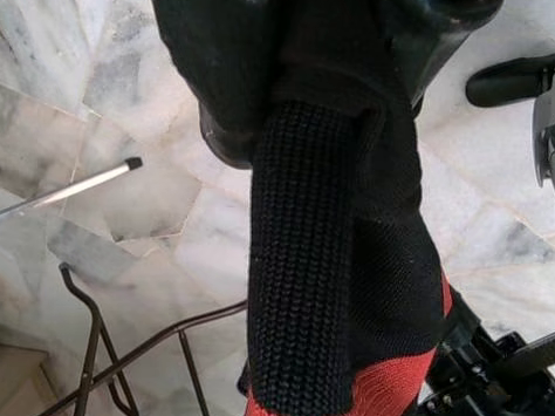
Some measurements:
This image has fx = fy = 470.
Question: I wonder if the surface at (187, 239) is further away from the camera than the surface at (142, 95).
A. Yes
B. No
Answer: A.

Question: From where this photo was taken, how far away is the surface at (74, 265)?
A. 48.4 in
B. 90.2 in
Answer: A.

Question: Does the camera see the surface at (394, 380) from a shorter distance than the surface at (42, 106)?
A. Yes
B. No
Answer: A.

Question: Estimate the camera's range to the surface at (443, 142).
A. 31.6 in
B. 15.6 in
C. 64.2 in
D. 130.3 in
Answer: A.

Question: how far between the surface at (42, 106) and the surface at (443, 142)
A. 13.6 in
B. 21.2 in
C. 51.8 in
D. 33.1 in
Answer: D.

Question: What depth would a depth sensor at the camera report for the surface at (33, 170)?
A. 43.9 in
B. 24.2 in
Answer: A.

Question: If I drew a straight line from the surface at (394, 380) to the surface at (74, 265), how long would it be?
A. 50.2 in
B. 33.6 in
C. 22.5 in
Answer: A.

